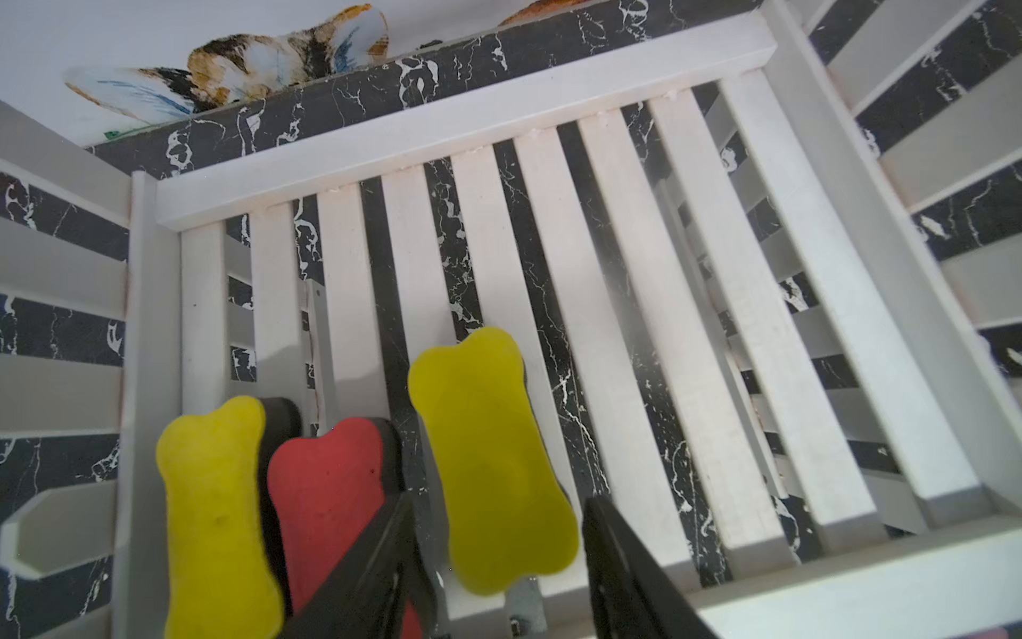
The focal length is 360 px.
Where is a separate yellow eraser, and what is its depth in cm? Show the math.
Pixel: (492, 465)
Edges: (440, 477), (543, 442)
Apparent size = √((543 - 440)² + (477 - 442)²) = 109 px
True size ≈ 3.3 cm
Depth = focal length × true size / apparent size = 360 × 3.3 / 109 = 10.9 cm
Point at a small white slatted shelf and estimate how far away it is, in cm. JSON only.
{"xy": [442, 120], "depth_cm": 15.3}
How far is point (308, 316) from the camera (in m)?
0.149
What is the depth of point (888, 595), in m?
0.099
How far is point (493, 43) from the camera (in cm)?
33.4
